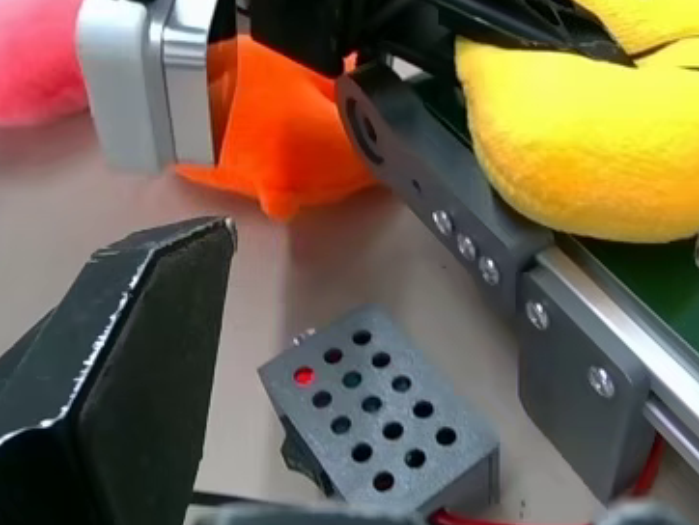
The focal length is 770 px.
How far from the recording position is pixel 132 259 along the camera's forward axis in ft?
0.254

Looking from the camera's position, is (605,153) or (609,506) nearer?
(605,153)

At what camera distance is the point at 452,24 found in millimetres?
198

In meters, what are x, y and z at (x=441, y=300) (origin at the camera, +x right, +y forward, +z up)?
(0.031, 0.258, -0.012)

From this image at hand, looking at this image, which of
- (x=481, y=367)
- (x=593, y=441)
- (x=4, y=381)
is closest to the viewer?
(x=4, y=381)

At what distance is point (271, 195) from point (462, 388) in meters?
0.093

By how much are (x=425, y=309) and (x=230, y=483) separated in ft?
0.269

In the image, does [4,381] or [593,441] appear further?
[593,441]

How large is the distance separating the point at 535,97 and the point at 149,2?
90 millimetres

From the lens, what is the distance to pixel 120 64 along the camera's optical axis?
165 mm

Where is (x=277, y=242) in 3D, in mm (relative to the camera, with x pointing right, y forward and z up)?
(-26, 286, 8)

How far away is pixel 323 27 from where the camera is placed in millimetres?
202

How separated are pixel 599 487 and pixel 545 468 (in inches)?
0.67

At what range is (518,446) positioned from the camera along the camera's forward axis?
0.224 metres

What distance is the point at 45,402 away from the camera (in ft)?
0.201

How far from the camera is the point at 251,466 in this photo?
23.0cm

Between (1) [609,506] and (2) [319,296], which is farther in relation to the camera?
(2) [319,296]

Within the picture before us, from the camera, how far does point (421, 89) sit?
0.230 m

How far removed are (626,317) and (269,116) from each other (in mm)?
154

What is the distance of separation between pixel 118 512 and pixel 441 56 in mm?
182

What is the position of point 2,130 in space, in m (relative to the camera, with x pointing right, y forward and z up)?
(-0.158, 0.358, 0.061)

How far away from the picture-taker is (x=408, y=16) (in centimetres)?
22.0

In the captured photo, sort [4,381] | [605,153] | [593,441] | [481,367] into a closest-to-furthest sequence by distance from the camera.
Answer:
[4,381], [605,153], [593,441], [481,367]
